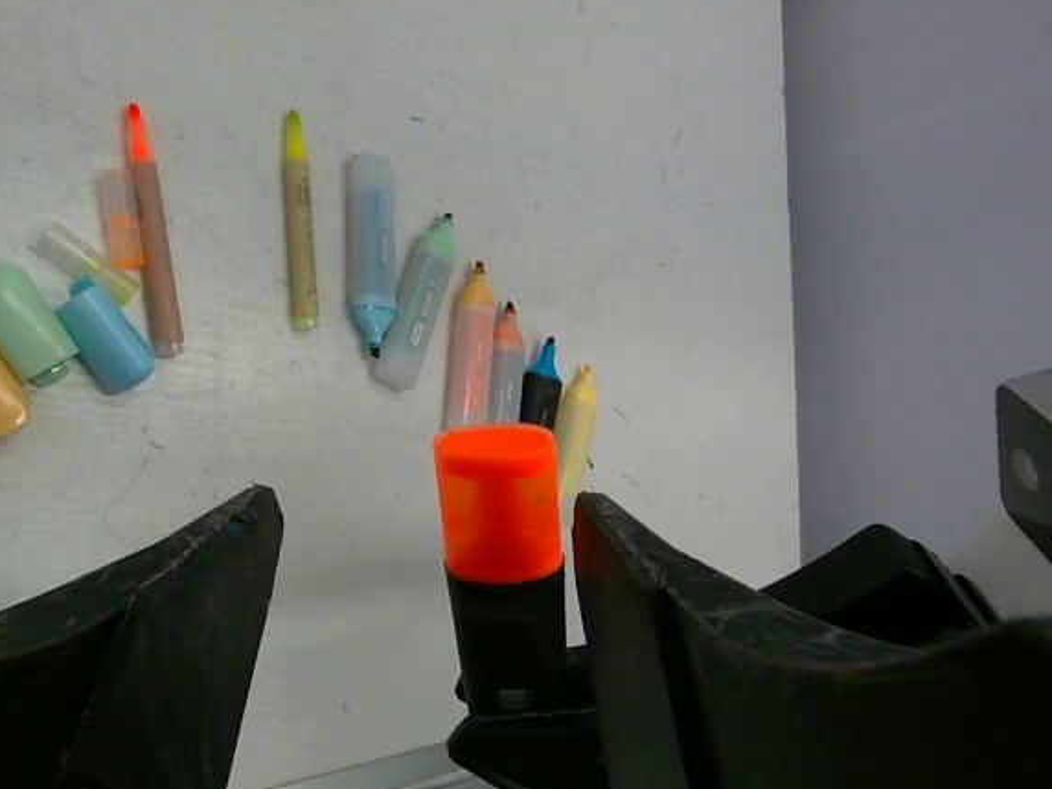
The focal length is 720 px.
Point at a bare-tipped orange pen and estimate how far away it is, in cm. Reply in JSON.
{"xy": [166, 335], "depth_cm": 30.3}
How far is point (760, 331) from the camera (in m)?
0.605
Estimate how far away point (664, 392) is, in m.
0.522
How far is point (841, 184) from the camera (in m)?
0.669
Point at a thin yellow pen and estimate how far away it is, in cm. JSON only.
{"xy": [298, 188], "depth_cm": 34.2}
